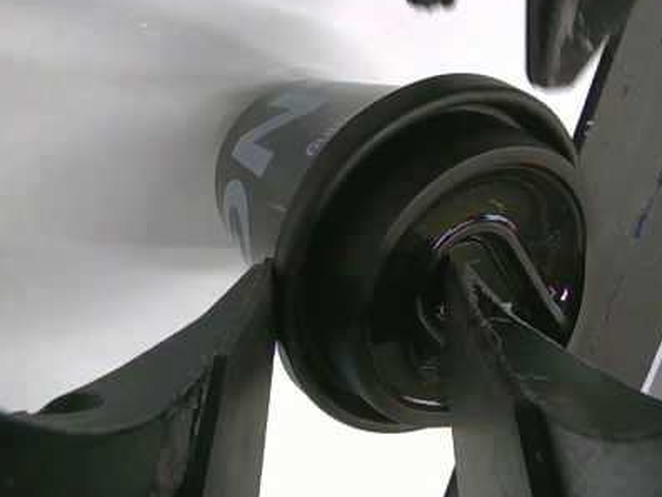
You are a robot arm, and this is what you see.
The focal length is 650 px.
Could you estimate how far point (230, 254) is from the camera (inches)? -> 9 inches.
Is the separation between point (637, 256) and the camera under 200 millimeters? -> Nope.
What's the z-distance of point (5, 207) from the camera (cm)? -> 20 centimeters.
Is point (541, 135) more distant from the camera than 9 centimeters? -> Yep.
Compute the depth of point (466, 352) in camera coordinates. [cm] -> 11 centimeters.
